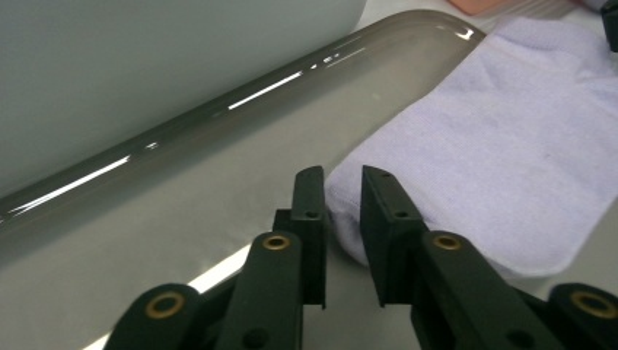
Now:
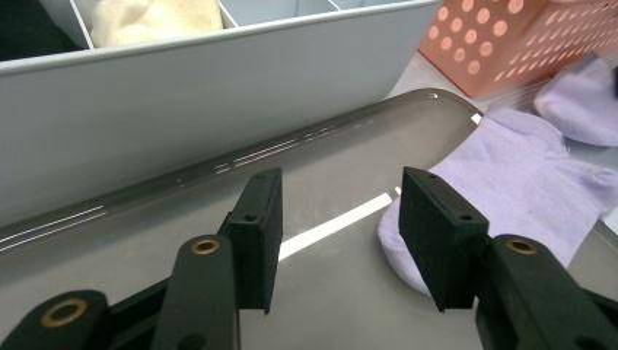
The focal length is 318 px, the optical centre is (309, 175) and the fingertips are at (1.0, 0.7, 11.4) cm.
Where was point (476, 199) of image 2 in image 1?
[468, 142]
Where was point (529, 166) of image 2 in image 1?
[551, 93]
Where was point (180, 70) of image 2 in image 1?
out of view
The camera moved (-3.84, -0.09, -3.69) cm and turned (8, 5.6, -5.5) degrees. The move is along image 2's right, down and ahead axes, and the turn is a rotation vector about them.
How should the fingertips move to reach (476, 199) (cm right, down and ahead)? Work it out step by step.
In image 1: (468, 142)
Lens distortion: small
Without the rotation = (468, 142) rotated by (-8, -5.6, 5.5) degrees = (431, 200)
Disparity in x = 431 - 476 = -45 px
Pixels from centre = 431 - 309 = 122 px
Depth = (focal length × move right - pixels from centre × move ahead) / disparity = (318 × (-3.84) - 122 × (-3.69)) / (-45) = (-1221.12 - (-450.18)) / (-45) = -770.94 / (-45) = 17.1 cm
Right of the camera = (x - centre x) × depth / focal length = (476 - 309) × 17.1 / 318 = 9.0 cm
Down from the camera = (y - centre y) × depth / focal length = (199 - 175) × 17.1 / 318 = 1.3 cm
From the fingertips = (right, down, depth) - fingertips = (9.0, 1.3, 17.1) - (1.0, 0.7, 11.4) = (8.0, 0.6, 5.7) cm
Is that point where the fingertips would close? no
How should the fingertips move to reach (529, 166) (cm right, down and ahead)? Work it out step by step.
In image 1: (551, 93)
Lens distortion: small
Without the rotation = (551, 93) rotated by (-8, -5.6, 5.5) degrees = (505, 163)
Disparity in x = 505 - 529 = -24 px
Pixels from centre = 505 - 309 = 196 px
Depth = (focal length × move right - pixels from centre × move ahead) / disparity = (318 × (-3.84) - 196 × (-3.69)) / (-24) = (-1221.12 - (-723.24)) / (-24) = -497.88 / (-24) = 20.7 cm
Right of the camera ≈ 14.5 cm
Down from the camera ≈ -0.6 cm
From the fingertips = (right, down, depth) - fingertips = (14.5, -0.6, 20.7) - (1.0, 0.7, 11.4) = (13.5, -1.3, 9.3) cm
Is that point where the fingertips would close? no
